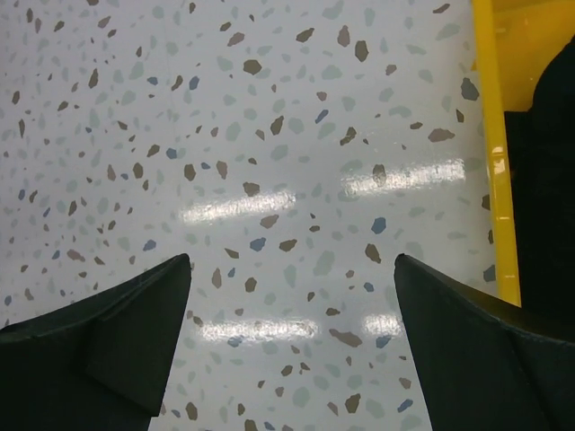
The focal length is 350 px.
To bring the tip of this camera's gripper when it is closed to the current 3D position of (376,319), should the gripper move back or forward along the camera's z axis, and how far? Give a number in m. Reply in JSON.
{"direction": "forward", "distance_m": 0.168}

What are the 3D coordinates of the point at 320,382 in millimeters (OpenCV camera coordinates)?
(24, 152, 332)

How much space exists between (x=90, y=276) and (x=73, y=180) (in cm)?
12.2

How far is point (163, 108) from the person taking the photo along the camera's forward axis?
1.308 feet

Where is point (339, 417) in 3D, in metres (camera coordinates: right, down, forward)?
(0.041, 0.182, 0.325)

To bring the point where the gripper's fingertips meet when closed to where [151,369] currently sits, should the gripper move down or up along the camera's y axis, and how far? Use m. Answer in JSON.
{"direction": "down", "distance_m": 0.028}

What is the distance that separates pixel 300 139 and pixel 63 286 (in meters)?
0.352

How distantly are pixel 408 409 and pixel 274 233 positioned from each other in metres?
0.199

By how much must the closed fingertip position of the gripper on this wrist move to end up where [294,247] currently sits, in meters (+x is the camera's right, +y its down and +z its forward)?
(0.001, 0.008, 0.195)

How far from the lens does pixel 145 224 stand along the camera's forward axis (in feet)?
1.319

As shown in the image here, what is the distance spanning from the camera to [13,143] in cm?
47.8

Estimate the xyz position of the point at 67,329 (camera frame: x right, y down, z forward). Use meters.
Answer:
(-0.046, 0.022, 0.071)

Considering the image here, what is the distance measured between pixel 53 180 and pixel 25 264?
12.0 centimetres

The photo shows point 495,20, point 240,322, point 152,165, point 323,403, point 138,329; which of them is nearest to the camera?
point 138,329

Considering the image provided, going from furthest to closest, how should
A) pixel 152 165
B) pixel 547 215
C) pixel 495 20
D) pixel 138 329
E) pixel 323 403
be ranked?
1. pixel 152 165
2. pixel 323 403
3. pixel 495 20
4. pixel 547 215
5. pixel 138 329

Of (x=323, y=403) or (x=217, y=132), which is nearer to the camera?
(x=323, y=403)

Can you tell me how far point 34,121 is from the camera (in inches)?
18.33

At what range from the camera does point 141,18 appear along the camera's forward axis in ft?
1.353

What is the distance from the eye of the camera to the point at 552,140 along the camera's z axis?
232mm

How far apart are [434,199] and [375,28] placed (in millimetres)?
168

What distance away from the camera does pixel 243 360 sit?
35.8cm

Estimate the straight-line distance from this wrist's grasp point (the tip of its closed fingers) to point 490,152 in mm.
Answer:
172

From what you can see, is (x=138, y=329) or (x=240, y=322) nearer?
(x=138, y=329)

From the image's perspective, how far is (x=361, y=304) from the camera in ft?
1.057

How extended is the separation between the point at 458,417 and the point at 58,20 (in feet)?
1.955

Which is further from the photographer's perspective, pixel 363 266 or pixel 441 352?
pixel 363 266

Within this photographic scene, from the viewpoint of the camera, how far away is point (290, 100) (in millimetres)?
349
